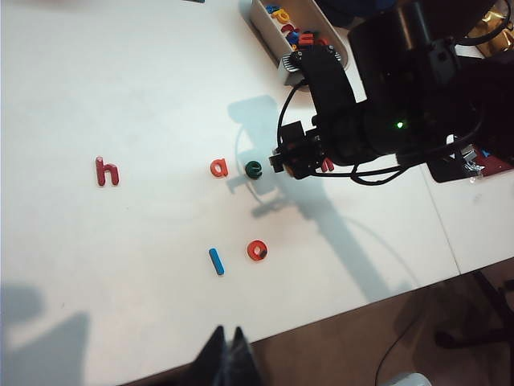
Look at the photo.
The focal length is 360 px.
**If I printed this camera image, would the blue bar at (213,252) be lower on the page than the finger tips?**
no

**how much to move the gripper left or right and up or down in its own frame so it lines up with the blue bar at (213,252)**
0.052 meters to the left, 0.183 meters down

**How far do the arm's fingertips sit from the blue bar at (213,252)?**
0.329 meters

